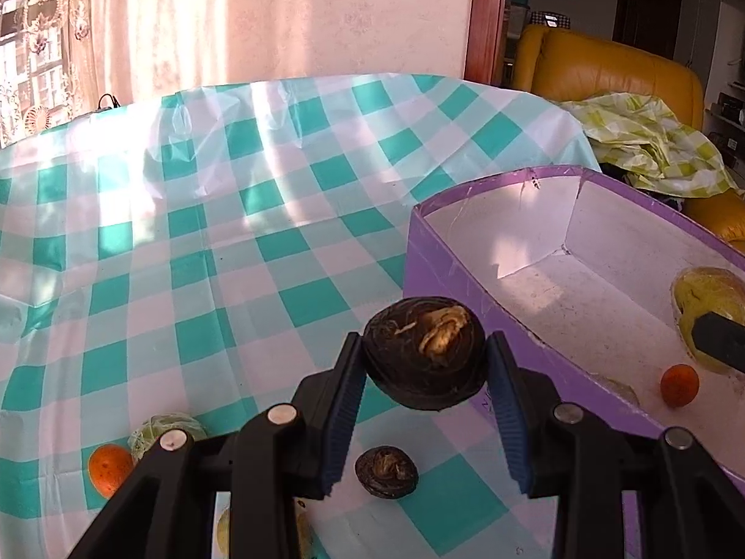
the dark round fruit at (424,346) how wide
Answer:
It's about 36 millimeters across.
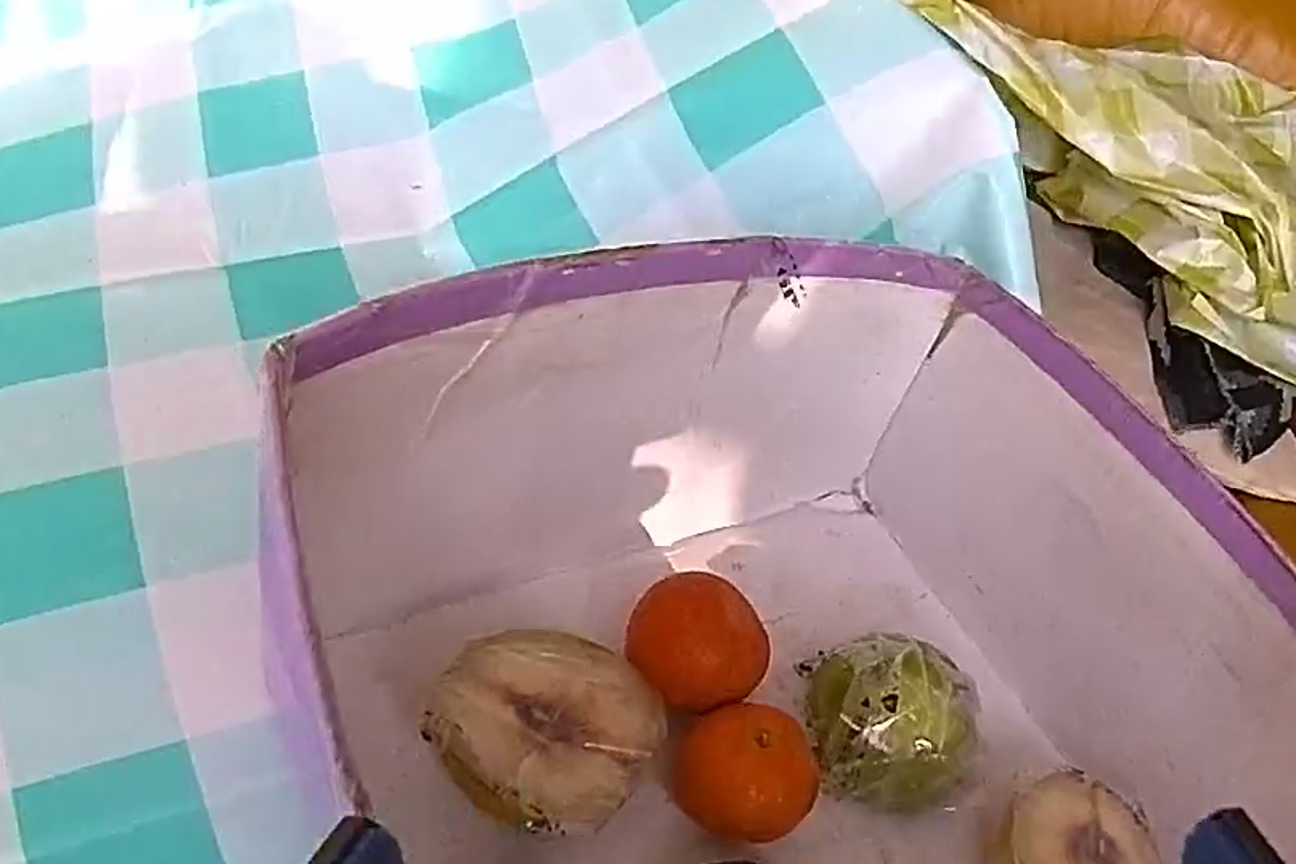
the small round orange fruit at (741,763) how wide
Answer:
It's about 41 millimeters across.
